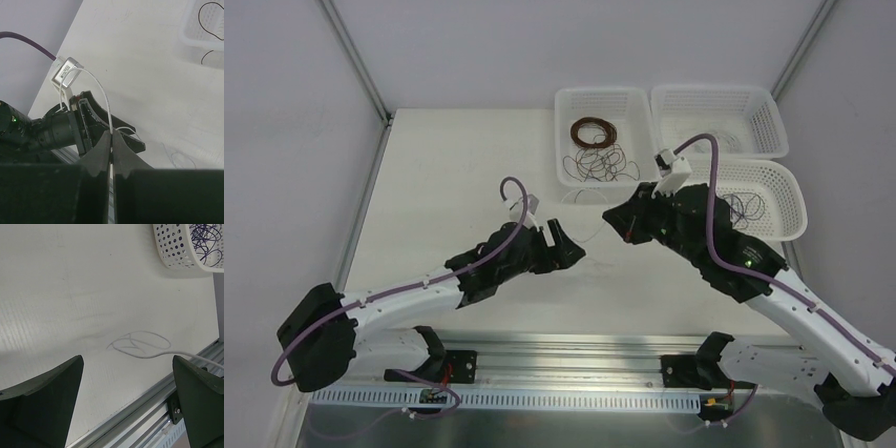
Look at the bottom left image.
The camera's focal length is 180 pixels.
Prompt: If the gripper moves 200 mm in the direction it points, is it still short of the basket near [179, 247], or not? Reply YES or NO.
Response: YES

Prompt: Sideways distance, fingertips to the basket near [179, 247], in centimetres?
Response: right 9.4

